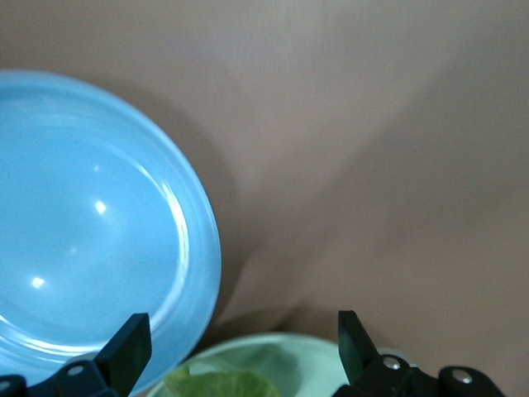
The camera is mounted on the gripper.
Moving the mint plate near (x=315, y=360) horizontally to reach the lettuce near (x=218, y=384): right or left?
left

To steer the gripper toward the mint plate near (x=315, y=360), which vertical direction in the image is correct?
down

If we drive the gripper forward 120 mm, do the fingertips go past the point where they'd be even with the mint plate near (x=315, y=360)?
yes

